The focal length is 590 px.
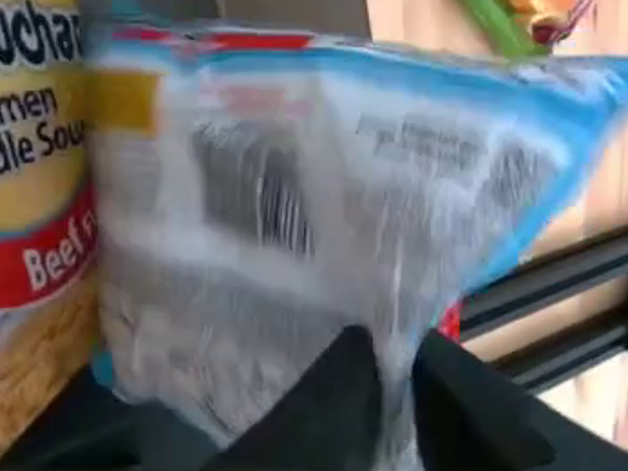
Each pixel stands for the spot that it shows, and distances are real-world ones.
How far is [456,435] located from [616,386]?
1.196ft

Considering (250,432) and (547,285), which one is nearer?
(250,432)

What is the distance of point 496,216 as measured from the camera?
0.09 m

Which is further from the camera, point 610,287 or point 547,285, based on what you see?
point 610,287

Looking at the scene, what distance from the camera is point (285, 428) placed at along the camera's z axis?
66 millimetres

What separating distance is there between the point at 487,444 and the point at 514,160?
0.154ft

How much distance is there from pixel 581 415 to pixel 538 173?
13.24 inches

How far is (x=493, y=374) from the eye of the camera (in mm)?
82

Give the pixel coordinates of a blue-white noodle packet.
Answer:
(344, 189)

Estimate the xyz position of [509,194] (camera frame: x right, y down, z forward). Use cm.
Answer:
(3.2, -0.7, 9.4)

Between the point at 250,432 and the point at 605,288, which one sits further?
the point at 605,288

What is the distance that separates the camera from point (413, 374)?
94 mm

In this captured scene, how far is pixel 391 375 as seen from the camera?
0.10 m

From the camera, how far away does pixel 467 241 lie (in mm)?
94

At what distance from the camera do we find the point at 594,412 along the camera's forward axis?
37.8cm

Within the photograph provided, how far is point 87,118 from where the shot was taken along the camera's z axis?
15.1cm

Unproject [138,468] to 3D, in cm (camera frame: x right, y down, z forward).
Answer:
(-5.7, 7.6, 19.1)

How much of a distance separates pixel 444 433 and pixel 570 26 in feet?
0.78
